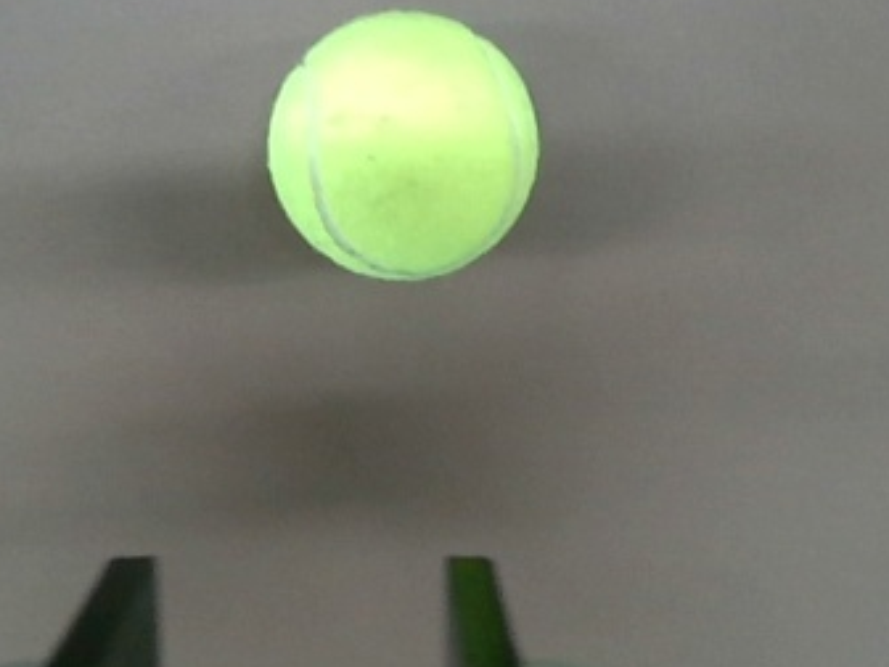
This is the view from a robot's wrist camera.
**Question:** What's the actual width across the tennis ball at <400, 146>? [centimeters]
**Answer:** 6.3

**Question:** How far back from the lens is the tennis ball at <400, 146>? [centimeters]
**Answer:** 22.5

